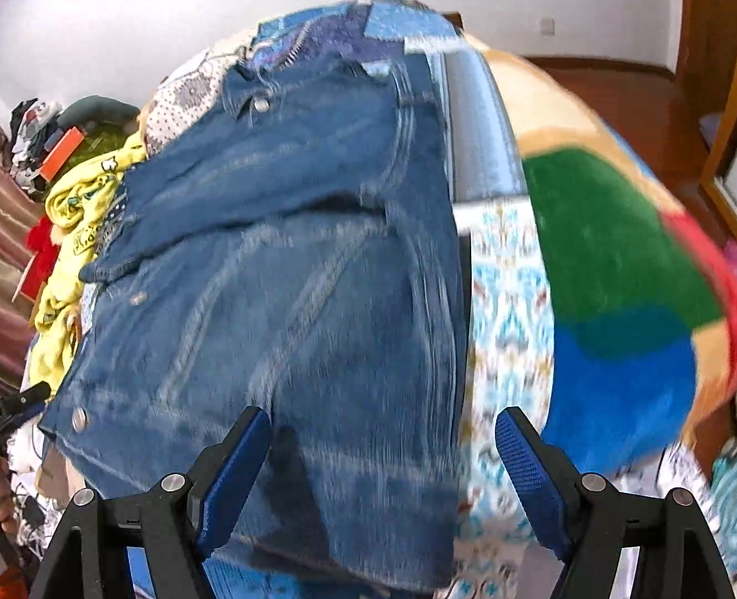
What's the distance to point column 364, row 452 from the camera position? 12.0 centimetres
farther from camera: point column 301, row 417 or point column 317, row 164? point column 317, row 164
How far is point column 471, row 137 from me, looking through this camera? 25.6 centimetres
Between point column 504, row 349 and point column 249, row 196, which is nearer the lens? point column 504, row 349
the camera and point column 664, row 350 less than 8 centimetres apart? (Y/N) N
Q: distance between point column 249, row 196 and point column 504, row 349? 24.8 centimetres
